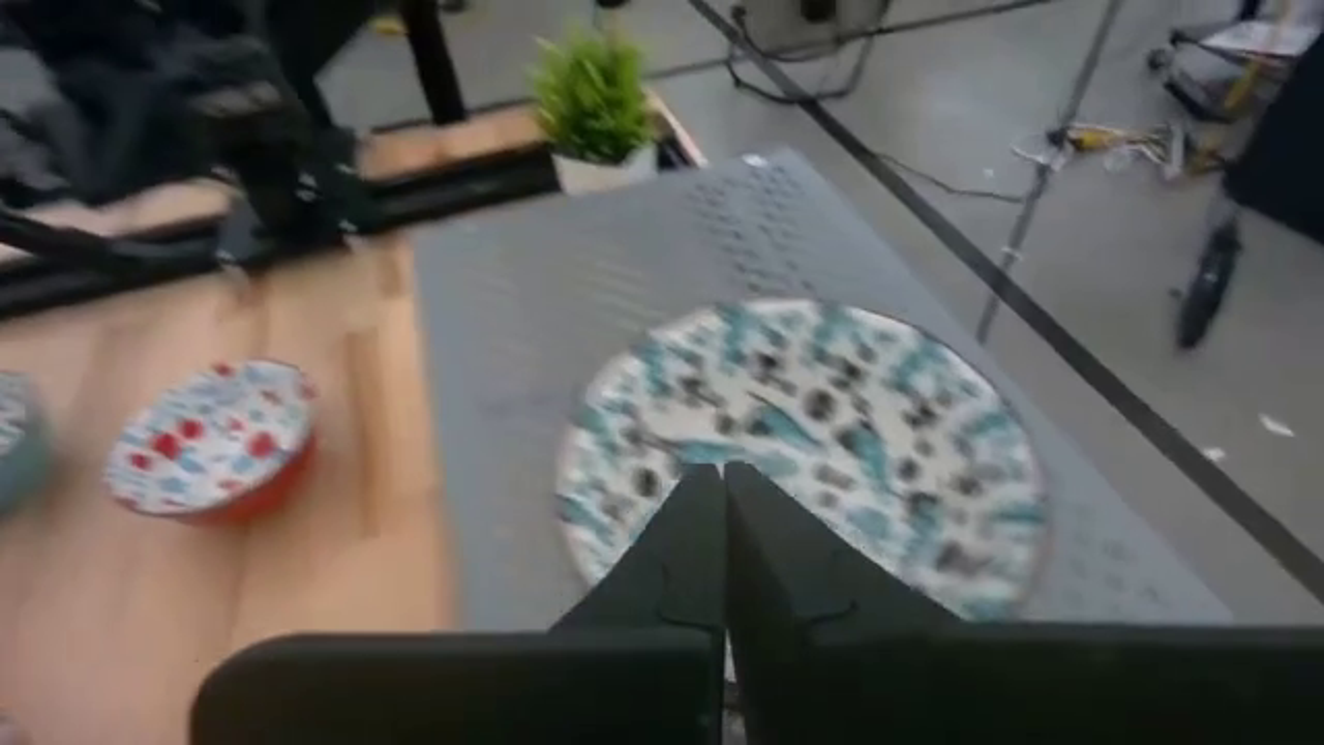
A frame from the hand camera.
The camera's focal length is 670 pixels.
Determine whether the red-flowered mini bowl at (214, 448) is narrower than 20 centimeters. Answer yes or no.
yes
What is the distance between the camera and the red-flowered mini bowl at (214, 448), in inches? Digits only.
17.7
